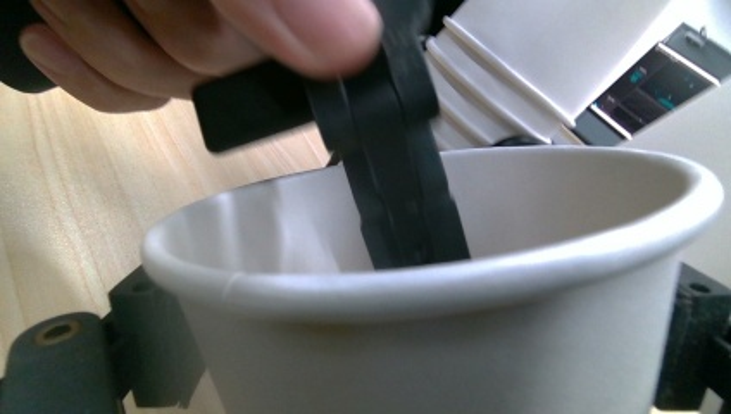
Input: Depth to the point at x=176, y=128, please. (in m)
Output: 0.230 m
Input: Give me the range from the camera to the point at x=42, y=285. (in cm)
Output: 13.1 cm
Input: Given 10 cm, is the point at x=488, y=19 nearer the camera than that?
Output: nope
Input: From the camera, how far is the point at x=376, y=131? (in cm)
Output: 6.2 cm
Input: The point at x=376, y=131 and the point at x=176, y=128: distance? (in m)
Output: 0.209 m
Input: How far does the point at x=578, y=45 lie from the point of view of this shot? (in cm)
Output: 16.1 cm
